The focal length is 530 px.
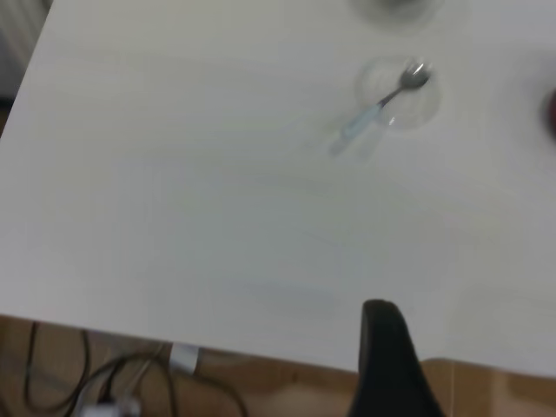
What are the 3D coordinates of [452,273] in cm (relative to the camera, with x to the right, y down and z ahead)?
(16.0, 5.6, 51.0)

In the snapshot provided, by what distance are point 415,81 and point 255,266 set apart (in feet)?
0.870

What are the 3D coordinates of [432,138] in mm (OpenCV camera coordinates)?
(154, -80, 557)

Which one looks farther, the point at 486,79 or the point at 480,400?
the point at 480,400

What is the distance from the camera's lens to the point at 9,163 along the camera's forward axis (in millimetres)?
524

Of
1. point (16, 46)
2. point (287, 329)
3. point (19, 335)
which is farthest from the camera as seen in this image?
point (19, 335)

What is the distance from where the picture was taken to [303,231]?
51.6 cm

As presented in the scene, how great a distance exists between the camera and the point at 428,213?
0.529 meters

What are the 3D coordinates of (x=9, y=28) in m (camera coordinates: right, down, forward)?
(-0.530, -0.361, 1.037)

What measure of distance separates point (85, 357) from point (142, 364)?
5.31 inches

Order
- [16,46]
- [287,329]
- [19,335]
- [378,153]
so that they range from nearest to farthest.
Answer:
[287,329], [378,153], [16,46], [19,335]

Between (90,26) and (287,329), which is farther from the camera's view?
(90,26)

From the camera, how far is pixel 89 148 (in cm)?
53.3

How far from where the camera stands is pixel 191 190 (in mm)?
524

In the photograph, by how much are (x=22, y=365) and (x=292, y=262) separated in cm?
101.5

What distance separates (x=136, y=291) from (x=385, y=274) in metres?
0.232

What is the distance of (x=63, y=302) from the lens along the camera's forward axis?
48.4 centimetres

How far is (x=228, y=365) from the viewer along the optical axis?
1.271m

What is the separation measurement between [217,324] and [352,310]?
0.124 metres

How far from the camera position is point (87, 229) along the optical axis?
0.506 metres

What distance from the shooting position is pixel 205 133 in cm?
54.5

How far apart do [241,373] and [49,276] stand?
84.8 centimetres
